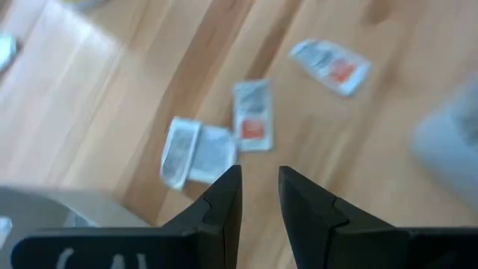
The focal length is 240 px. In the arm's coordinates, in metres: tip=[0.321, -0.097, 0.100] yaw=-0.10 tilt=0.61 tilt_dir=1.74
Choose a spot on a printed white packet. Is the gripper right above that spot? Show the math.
Printed white packet: at (183, 134)
Going straight down, the gripper lands at: (274, 186)
Gap right in the picture ≈ -0.085 m
Gap up in the picture ≈ 0.051 m
Picture right, in the arm's axes = (cos(yaw), sin(yaw)) = (cos(-0.10), sin(-0.10)) = (0.995, -0.100)
Picture up, in the arm's axes = (-sin(yaw), cos(yaw)) = (0.100, 0.995)
Move = gap right · picture right + gap up · picture up = -0.085 · (0.995, -0.100) + 0.051 · (0.100, 0.995) = (-0.079, 0.059) m
Target = tip + move = (0.321, -0.097) + (-0.079, 0.059) = (0.242, -0.038) m
Length of the move = √((-0.079)² + 0.059²) = 0.099 m
Lined up (within 0.02 m)? 0.099 ≥ 0.02, so no
